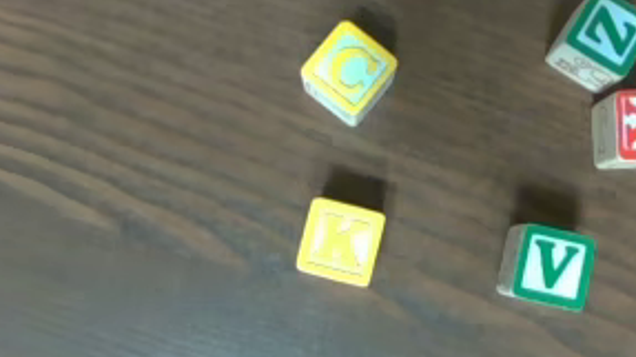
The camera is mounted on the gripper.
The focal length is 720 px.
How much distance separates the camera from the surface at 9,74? 332 millimetres
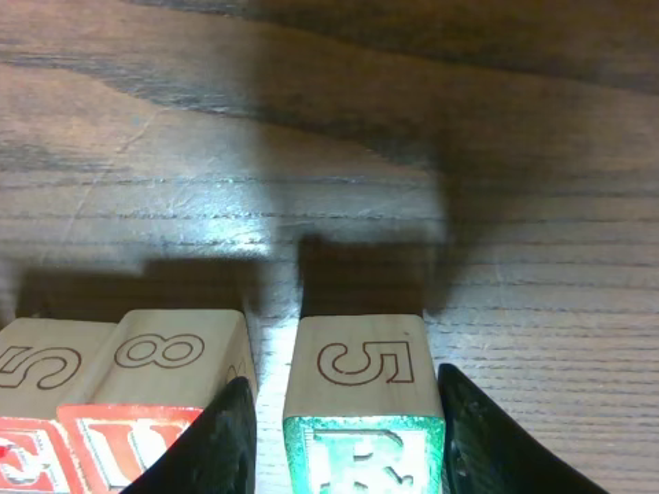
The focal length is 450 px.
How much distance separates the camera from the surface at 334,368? 90 millimetres
